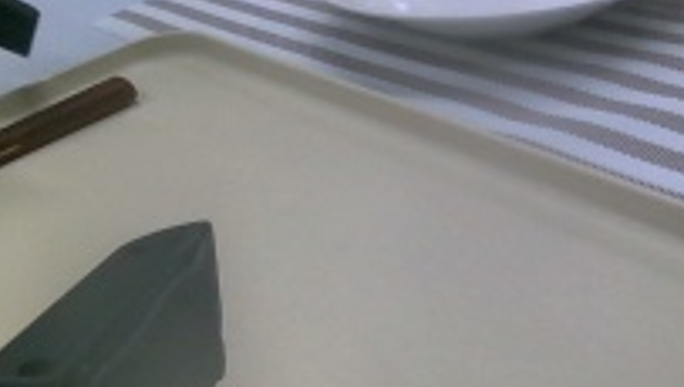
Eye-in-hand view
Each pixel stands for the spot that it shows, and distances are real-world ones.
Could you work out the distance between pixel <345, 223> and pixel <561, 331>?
8.8cm.
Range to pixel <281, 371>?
20.2cm.
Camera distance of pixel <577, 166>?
23.5cm.
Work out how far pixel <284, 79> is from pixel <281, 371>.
17.5cm.
